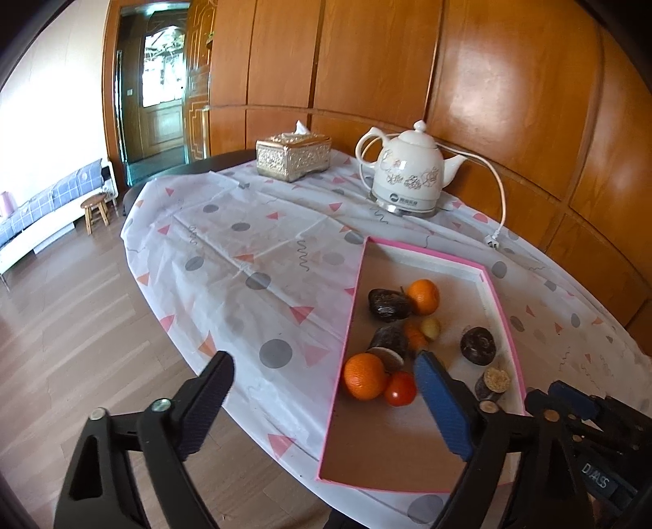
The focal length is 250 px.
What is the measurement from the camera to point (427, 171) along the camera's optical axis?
414mm

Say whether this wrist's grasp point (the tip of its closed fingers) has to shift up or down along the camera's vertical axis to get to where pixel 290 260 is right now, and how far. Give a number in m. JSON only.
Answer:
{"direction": "up", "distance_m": 0.066}

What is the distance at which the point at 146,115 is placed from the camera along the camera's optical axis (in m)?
2.425

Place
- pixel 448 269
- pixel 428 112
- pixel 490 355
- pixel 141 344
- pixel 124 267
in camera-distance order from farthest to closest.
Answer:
pixel 124 267, pixel 141 344, pixel 428 112, pixel 448 269, pixel 490 355

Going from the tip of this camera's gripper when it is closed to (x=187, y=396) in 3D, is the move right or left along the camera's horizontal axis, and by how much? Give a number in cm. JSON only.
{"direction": "left", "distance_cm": 4.6}

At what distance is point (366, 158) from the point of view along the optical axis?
0.621 m

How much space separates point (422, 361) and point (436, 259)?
0.272 meters

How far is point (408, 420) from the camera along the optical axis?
0.593 ft

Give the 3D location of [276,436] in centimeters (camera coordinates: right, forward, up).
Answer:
(-4.1, 18.7, -13.3)

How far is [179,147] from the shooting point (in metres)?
3.080

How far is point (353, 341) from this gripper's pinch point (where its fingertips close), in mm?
115

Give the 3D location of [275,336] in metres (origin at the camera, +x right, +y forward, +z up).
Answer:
(-0.047, 0.238, -0.052)

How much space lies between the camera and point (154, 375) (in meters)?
0.671

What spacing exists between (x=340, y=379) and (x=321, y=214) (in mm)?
298

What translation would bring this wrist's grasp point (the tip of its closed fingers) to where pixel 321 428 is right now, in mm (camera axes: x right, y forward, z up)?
(-2, 52, -85)

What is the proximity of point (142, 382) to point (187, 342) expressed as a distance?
0.671 metres

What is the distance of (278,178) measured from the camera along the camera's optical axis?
557 mm

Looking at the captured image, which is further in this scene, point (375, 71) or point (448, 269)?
point (375, 71)

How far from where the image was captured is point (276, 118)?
30.05 inches

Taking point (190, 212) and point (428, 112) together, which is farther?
point (428, 112)

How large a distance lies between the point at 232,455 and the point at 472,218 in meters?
0.869

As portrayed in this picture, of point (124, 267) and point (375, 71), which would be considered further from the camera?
point (124, 267)

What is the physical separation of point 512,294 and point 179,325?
0.488 m

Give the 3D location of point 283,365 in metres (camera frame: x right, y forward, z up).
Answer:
(-0.036, 0.217, -0.074)

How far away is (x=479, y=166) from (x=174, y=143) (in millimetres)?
4334

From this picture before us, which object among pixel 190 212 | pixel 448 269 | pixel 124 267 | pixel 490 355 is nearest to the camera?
pixel 490 355

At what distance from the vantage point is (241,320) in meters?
0.249
